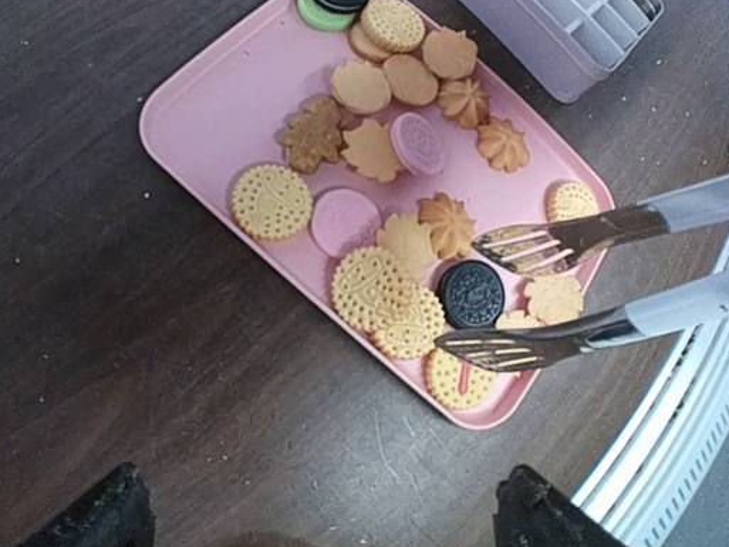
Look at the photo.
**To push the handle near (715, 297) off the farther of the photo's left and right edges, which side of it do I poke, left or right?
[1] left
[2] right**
2

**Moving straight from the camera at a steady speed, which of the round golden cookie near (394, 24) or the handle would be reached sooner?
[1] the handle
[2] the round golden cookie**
1

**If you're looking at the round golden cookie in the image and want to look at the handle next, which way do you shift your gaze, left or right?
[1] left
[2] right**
2

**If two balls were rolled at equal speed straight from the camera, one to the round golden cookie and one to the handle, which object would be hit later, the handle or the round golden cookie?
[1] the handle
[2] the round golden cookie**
2

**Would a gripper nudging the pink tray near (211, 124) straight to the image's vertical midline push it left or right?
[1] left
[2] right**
2

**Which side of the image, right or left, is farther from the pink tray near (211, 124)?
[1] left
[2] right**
2

